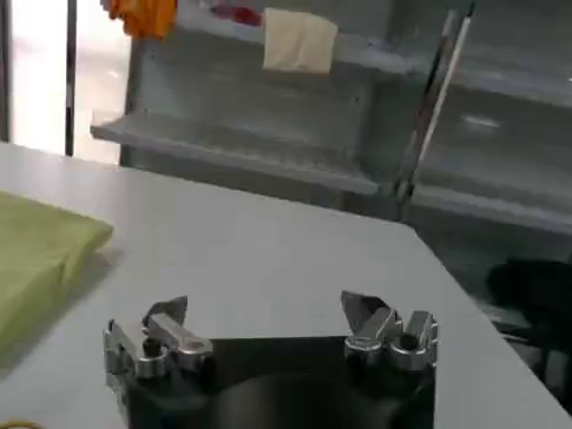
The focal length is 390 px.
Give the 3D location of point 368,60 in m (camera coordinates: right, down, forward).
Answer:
(0.231, -0.435, 1.132)

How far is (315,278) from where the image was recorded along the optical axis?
0.439 metres

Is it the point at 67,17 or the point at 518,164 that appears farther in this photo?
the point at 518,164

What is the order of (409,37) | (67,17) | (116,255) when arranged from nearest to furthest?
(116,255) → (67,17) → (409,37)

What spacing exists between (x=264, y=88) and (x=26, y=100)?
113.6cm

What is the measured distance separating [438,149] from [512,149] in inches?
11.65

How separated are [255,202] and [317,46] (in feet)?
2.129

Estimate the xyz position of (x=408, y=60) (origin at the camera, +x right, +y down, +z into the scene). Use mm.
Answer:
(344, -434, 1137)

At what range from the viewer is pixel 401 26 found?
1398 mm

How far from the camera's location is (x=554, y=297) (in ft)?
4.331

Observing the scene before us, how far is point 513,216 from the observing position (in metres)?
1.275

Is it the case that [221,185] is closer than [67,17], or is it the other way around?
[67,17]

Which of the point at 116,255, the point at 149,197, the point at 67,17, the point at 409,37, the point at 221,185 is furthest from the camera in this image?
the point at 221,185

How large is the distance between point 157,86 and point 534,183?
4.997ft

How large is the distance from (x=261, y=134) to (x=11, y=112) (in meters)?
1.212

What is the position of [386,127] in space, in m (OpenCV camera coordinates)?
(0.365, -0.318, 1.474)

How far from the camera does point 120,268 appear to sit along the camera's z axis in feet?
1.208

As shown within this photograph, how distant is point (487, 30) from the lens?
4.595 ft

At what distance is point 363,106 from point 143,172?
105.3cm

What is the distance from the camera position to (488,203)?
1.328 metres

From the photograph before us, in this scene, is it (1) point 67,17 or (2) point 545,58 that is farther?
(2) point 545,58

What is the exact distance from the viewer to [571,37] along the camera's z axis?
142.6 centimetres

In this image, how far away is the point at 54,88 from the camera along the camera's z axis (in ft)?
5.527
